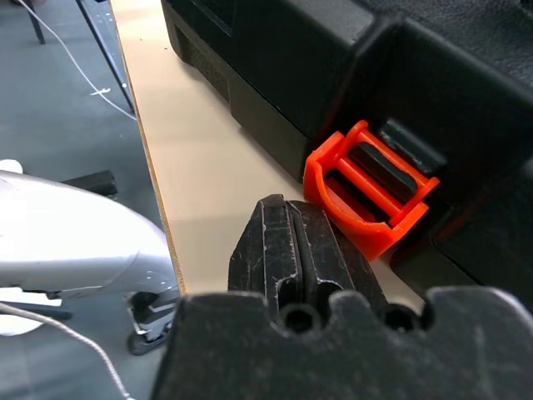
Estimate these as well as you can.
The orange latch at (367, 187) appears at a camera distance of 86 millimeters.
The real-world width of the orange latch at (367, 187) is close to 29 millimeters.
